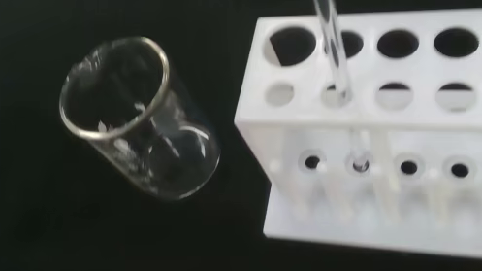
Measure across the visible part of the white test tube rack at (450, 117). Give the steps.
Real size ≈ 13.0 cm
Edge pixels: (397, 13), (397, 249)
Size in the image = 249 − 13 = 236 px
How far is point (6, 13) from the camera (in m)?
0.563
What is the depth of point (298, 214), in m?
0.356
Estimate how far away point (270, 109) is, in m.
0.306
